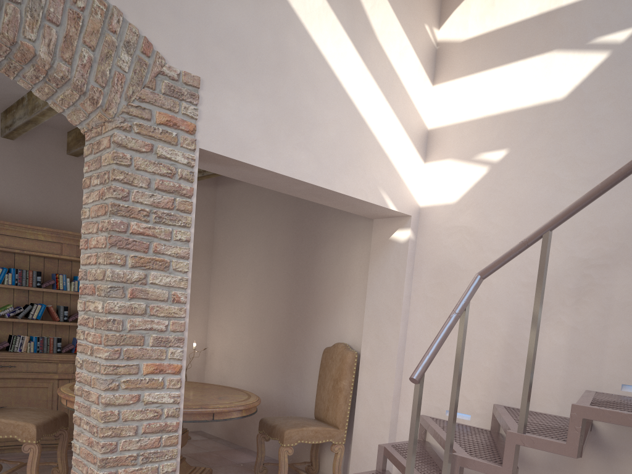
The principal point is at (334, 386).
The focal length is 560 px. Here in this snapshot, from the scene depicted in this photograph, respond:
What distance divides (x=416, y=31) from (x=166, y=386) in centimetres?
305

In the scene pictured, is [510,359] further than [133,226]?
Yes

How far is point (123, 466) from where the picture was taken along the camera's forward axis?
2.89m

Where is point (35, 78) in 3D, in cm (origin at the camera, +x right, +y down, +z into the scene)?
(-137, -141, 255)

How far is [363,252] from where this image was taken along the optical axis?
15.3 feet

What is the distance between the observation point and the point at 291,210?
5328 mm

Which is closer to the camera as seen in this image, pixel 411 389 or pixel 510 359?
pixel 510 359

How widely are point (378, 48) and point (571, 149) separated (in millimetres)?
1431

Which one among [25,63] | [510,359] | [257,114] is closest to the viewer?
[25,63]

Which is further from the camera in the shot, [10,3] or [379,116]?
[379,116]

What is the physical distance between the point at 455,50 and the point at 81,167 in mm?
3489

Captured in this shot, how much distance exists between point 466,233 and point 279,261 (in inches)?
83.4

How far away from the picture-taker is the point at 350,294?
4.77m

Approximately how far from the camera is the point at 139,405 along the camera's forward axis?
2.91 meters

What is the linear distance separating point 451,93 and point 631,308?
2047mm

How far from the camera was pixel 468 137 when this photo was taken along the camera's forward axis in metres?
3.92

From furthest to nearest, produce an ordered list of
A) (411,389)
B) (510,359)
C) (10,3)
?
(411,389)
(510,359)
(10,3)

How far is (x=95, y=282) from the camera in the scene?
2.82 meters

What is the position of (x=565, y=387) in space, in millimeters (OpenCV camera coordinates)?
(1423, 5, 3452)

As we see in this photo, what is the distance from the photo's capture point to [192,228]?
2.98m

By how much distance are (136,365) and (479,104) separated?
2.90m

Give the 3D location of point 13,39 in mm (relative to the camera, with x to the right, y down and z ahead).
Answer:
(-1319, -1422, 2294)

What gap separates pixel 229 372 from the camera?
6120mm
